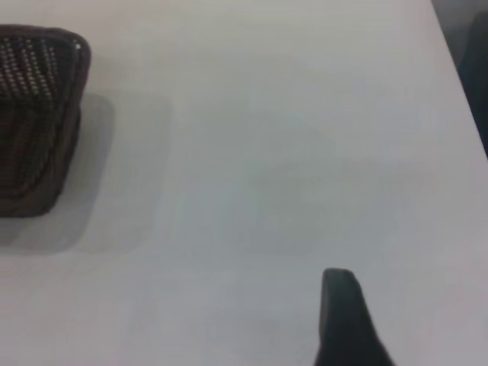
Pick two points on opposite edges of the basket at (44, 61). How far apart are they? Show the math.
True size ≈ 17.7 cm
Edges: (45, 28), (45, 212)
Size in pixels = 212 - 28 = 184 px
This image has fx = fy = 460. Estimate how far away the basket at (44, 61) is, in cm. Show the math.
Depth = focal length · true size / size in pixels = 460 · 17.7 / 184 = 44.2 cm
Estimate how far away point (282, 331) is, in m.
0.415
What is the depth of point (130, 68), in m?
0.567
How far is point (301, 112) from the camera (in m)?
0.543
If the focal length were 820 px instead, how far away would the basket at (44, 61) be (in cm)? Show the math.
Depth = focal length · true size / size in pixels = 820 · 17.7 / 184 = 78.9 cm
